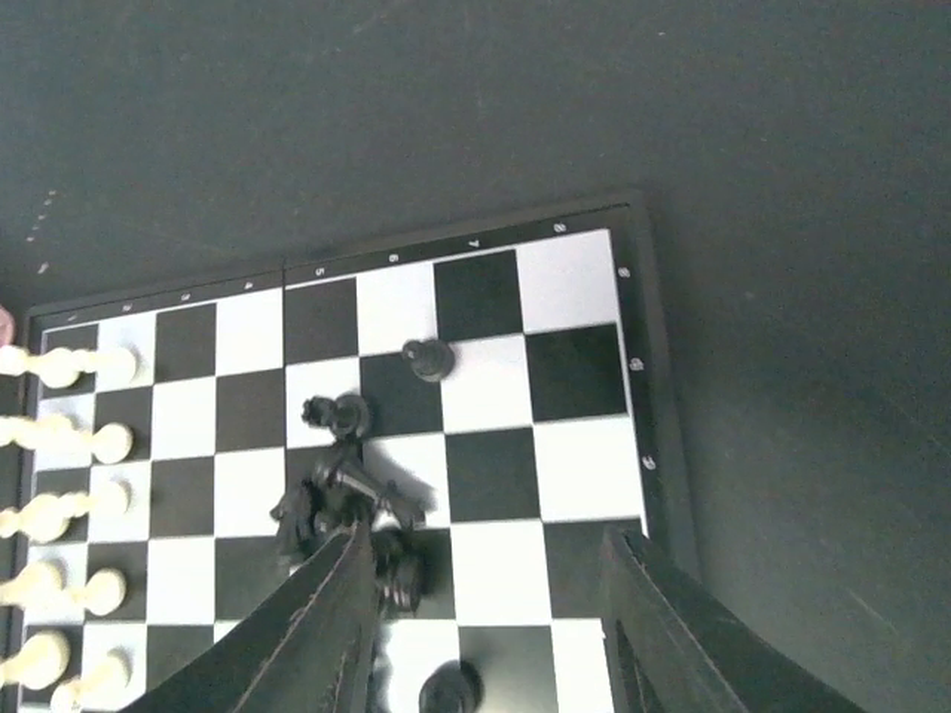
Tell me the horizontal and vertical moves to align the end effector with the pawn at [40, 661].
6.8 inches left; 5.3 inches down
Advance the TCP 1 inch along its approach direction: would it remain short of the pawn at [40, 661]? Return a boolean.
true
Would the board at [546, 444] remain out ahead of the end effector after it moves 5 inches forward? Return a boolean.
false
Going 2 inches along the direction the fingers point: short of the black chessman at [431, 357] still? Return a boolean.
true
quick check: the board left or right of the tool tip
right
Determine if the black chessman at [431, 357] is positioned left of the end effector. Return a boolean.
true
